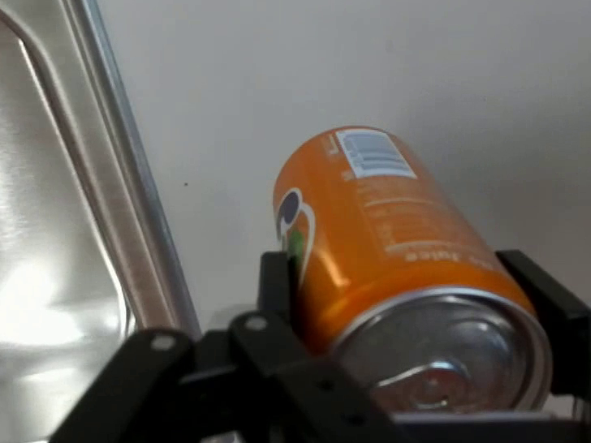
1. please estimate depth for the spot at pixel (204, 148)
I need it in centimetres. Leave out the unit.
30.4
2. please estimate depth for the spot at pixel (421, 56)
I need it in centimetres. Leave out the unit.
28.8
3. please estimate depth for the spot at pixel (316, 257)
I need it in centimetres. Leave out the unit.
15.1
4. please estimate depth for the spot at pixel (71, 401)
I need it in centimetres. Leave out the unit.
44.2
